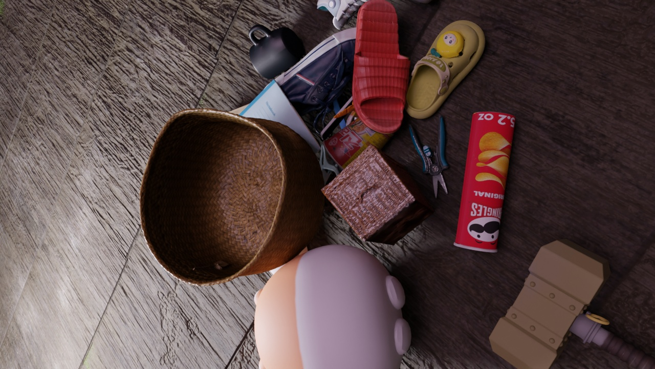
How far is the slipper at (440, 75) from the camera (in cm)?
83.0
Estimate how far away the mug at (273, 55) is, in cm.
103.8
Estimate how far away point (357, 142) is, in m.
0.86
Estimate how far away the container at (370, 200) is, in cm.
80.8
